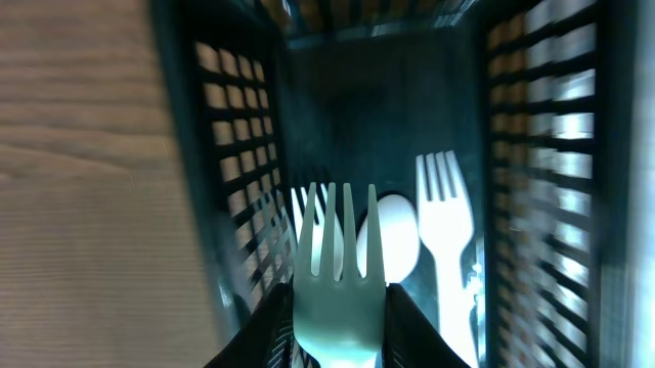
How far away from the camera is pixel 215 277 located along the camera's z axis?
0.343 ft

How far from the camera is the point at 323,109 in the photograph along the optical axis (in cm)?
17.2

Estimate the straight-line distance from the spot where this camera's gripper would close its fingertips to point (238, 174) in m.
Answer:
0.06

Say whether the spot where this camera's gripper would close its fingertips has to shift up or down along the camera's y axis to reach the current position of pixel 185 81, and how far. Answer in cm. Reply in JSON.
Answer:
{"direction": "up", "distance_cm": 6.3}

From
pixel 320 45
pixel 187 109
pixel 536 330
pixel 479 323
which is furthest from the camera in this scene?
pixel 479 323

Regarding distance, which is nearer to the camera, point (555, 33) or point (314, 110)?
point (555, 33)

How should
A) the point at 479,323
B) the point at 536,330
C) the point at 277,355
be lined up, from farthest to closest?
the point at 479,323, the point at 536,330, the point at 277,355

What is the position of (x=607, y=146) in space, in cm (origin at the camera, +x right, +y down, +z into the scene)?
(7.7, -1.0, 9.1)

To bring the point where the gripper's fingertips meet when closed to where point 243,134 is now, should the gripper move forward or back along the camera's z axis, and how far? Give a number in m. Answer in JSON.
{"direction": "forward", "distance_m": 0.032}

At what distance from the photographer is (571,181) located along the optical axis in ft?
0.35

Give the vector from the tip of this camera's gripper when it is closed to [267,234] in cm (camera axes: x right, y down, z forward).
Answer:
(-2.6, -1.2, 4.6)

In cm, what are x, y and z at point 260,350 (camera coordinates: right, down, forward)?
(-1.3, 3.1, 6.1)

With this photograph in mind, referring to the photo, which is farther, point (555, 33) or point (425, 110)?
point (425, 110)

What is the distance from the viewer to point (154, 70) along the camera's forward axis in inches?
6.99

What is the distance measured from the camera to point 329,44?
16.5cm

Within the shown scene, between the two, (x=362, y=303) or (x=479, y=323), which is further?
(x=479, y=323)

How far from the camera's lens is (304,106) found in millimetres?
172

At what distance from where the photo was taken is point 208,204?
10.0 cm

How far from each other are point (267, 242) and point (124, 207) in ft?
0.37

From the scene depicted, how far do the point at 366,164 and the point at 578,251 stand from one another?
3.88 inches

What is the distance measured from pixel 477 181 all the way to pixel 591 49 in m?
0.09

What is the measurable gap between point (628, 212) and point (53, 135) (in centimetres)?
26.4

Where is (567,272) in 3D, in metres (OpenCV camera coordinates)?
(0.083, 0.031, 0.115)

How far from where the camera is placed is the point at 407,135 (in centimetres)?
17.3

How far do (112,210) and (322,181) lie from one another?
0.13 metres

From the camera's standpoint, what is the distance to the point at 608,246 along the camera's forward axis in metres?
0.10

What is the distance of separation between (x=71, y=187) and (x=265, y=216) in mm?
139
